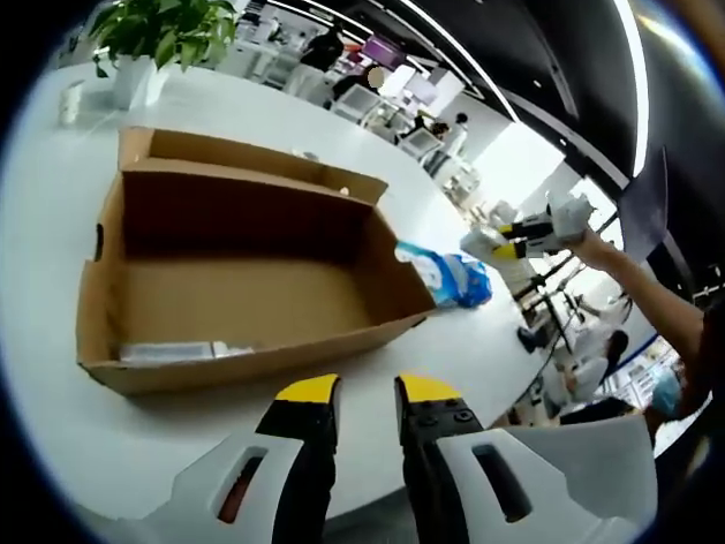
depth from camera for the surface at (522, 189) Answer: It's roughly 3848 mm from the lens.
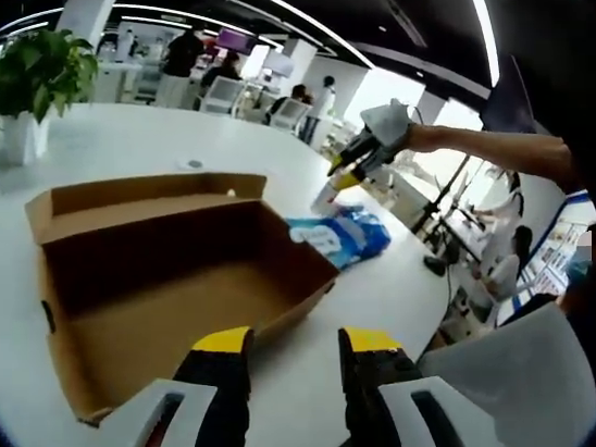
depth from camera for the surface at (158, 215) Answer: It's roughly 206 mm from the lens.
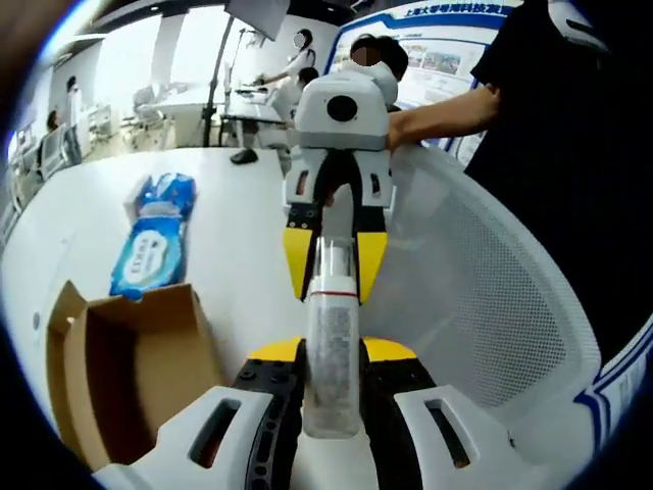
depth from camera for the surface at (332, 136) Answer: It's roughly 159 mm from the lens.
